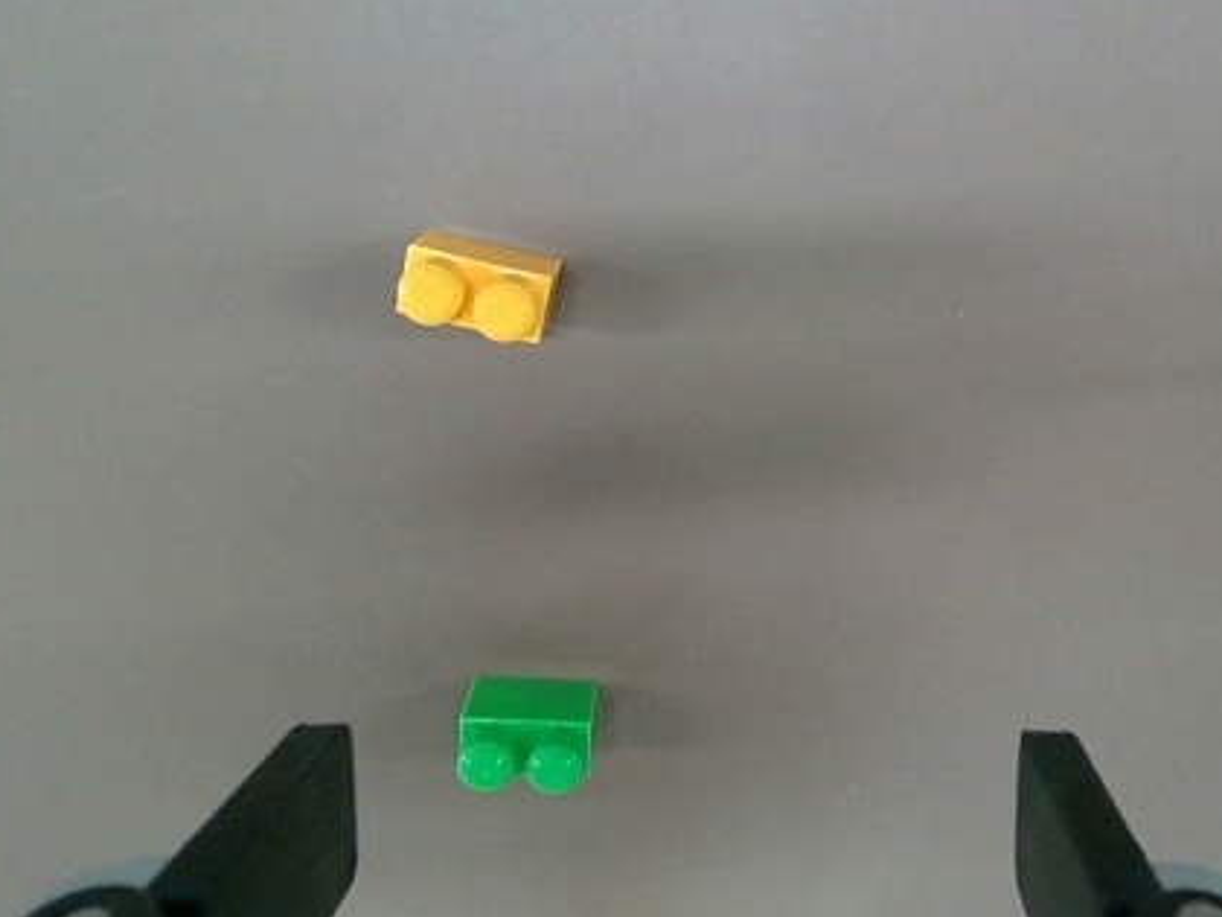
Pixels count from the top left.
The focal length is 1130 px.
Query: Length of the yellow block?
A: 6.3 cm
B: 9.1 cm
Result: A
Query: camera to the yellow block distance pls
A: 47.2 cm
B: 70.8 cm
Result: A
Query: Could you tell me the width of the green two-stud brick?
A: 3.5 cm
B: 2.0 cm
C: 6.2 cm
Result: C
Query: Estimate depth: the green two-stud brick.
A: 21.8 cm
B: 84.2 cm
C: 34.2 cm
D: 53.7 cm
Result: D
